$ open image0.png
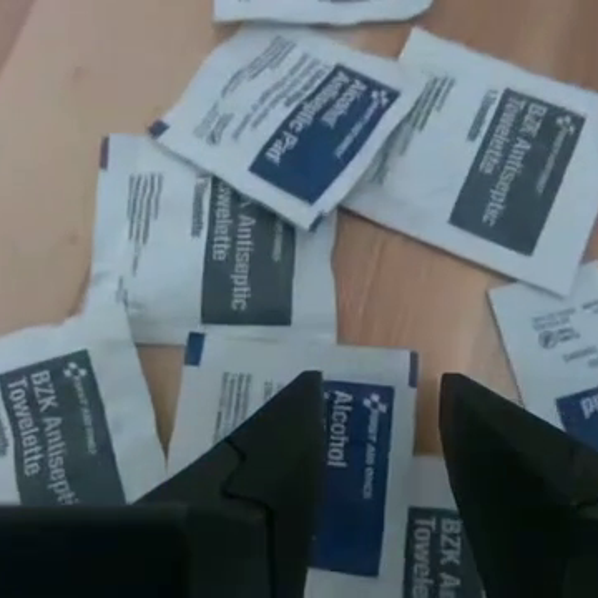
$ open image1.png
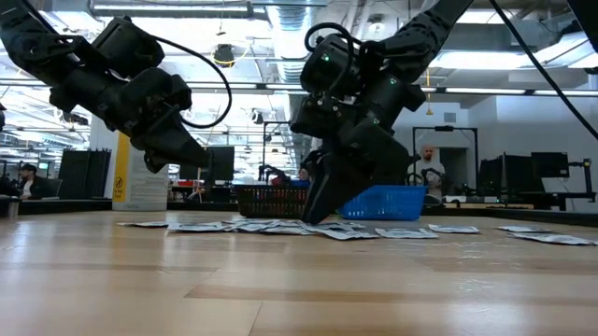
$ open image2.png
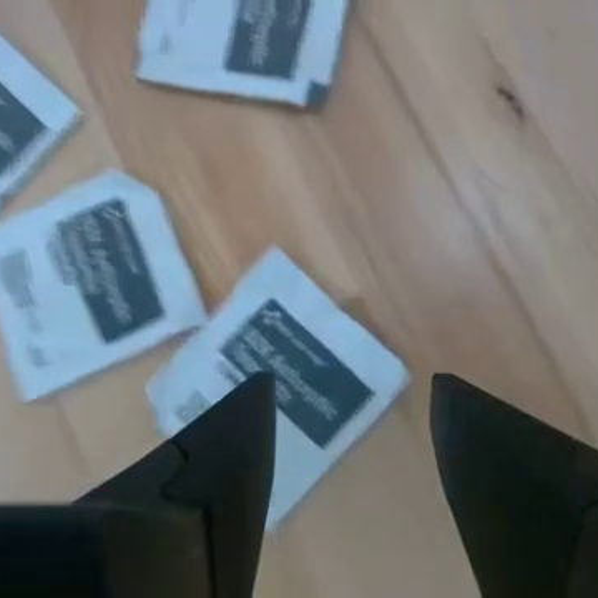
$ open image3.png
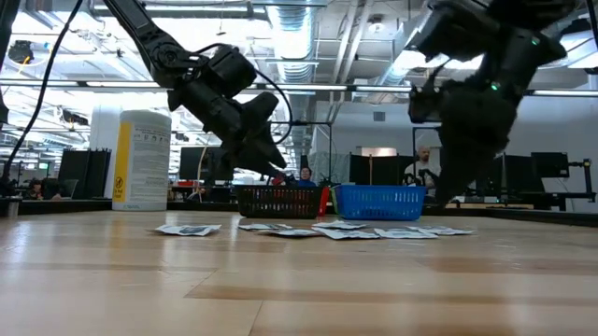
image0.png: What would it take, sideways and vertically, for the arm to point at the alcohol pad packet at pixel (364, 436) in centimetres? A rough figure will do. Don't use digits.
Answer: Left: zero centimetres, down: one centimetre.
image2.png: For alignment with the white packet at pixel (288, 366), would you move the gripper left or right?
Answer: Left.
